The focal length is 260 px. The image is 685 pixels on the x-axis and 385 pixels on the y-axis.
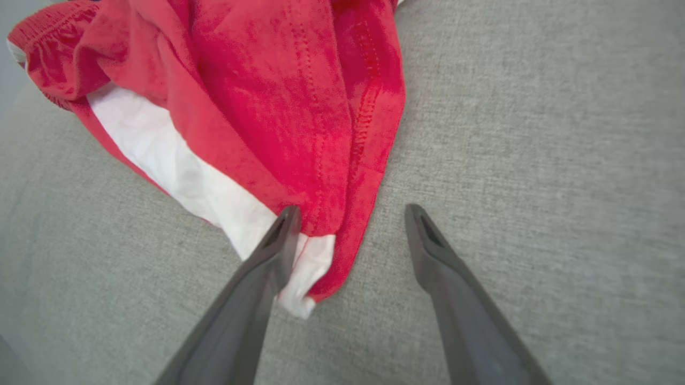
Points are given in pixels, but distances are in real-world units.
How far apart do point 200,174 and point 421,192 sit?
0.092 metres

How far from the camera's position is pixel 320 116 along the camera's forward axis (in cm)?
10.8

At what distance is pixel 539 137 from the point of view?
3.83 inches

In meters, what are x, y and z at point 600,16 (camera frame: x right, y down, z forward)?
(0.115, -0.078, 0.110)

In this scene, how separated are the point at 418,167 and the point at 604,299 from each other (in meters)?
0.072

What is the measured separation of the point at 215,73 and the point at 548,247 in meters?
0.154

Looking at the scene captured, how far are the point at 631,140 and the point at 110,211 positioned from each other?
259 mm

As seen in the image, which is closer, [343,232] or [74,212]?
[343,232]

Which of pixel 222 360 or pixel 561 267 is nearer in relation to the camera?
pixel 222 360

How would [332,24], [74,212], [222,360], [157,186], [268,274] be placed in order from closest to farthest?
[222,360] → [268,274] → [332,24] → [157,186] → [74,212]

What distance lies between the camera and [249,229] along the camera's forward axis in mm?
105

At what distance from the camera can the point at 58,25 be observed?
0.489 ft

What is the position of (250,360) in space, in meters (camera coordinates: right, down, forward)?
(-0.022, 0.041, 0.063)

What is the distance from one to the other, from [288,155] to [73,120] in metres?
0.240

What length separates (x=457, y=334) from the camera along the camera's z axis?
6.3 cm

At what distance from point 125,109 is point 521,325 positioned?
0.234m

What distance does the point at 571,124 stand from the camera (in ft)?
0.314

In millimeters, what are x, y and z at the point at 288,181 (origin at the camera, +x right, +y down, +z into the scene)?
(-23, -4, 112)

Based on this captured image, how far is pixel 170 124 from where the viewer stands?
13.8cm

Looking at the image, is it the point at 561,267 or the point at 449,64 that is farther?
the point at 449,64

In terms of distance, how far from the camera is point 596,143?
0.091 m

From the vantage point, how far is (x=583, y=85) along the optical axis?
10.0 cm

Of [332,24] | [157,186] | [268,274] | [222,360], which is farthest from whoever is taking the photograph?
[157,186]
